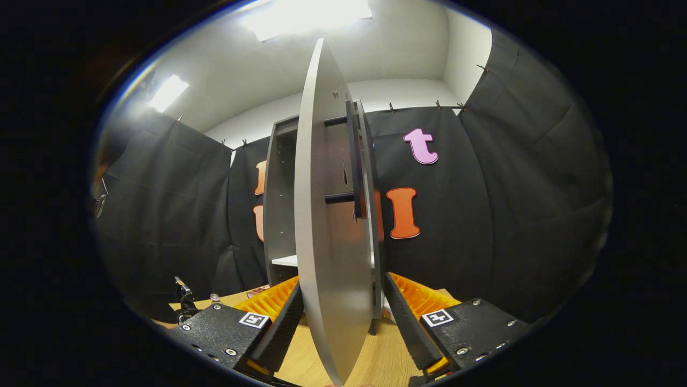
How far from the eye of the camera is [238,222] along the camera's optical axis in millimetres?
929

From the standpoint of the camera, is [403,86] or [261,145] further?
[403,86]

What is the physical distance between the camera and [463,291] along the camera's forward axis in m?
0.571

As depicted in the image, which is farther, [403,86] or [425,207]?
[403,86]

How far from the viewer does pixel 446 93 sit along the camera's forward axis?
1371 millimetres

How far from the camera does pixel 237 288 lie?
2.705 feet

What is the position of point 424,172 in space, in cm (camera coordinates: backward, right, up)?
(-75.2, 37.9, 13.4)

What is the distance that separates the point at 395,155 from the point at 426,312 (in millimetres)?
824

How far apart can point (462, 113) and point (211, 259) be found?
1.903 metres

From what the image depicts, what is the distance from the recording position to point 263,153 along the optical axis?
3.366 feet

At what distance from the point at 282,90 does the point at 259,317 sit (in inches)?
98.53

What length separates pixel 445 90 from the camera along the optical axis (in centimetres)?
137.7

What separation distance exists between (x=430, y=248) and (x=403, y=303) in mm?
714

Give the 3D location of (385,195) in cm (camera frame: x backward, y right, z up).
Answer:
(-78.8, 18.9, 1.0)

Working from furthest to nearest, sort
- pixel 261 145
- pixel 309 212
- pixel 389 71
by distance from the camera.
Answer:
1. pixel 389 71
2. pixel 261 145
3. pixel 309 212

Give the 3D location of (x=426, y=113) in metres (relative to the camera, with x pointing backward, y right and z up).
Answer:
(-0.800, 0.473, 0.551)

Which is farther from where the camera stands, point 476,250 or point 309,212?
point 476,250

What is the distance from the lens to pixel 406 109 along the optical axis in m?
0.842

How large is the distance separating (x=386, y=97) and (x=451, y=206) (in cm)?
155.7

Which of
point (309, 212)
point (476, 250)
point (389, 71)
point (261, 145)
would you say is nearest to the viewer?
point (309, 212)

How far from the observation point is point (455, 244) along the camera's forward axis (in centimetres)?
64.8

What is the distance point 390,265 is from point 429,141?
0.716m

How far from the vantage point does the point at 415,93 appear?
1475mm
